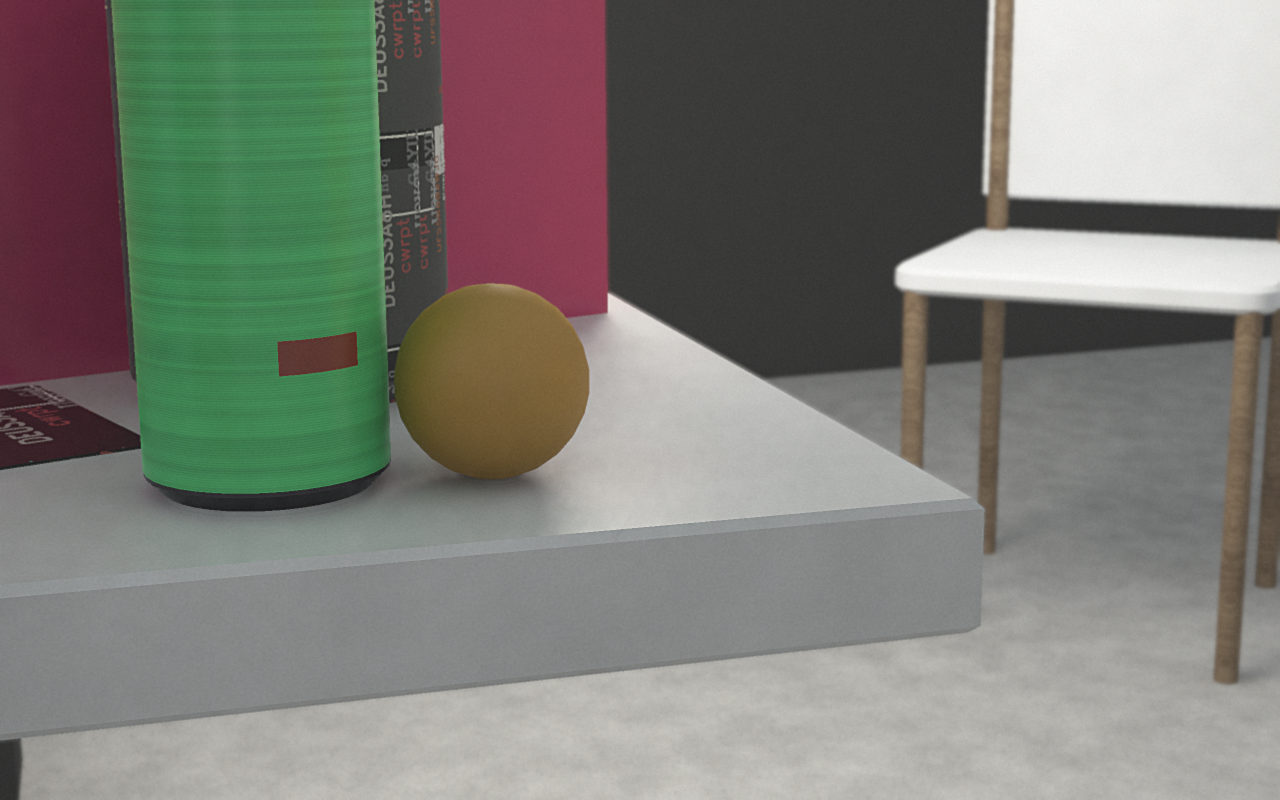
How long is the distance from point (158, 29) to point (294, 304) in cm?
5.9

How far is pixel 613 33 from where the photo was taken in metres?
3.54

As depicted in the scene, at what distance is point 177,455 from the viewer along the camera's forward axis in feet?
1.24

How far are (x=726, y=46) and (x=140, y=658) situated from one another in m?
3.37

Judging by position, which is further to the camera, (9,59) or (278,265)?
(9,59)

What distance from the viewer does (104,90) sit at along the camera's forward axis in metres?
0.51

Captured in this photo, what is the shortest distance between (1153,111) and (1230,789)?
3.129 ft

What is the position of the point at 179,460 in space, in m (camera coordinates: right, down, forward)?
(-0.095, 0.012, 0.377)

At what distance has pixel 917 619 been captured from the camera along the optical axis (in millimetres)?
387

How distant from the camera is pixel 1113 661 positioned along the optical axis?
7.144 ft

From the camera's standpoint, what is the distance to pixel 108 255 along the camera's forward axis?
0.52 meters

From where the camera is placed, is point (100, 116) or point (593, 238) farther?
point (593, 238)

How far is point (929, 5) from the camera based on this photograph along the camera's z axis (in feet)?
12.31

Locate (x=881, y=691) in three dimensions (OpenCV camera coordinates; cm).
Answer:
(27.5, 33.2, 208.8)

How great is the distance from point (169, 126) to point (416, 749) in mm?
1637

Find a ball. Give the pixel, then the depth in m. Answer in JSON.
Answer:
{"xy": [491, 381], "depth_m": 0.381}

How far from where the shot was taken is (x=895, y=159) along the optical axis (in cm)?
379.6

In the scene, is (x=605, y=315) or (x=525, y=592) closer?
(x=525, y=592)
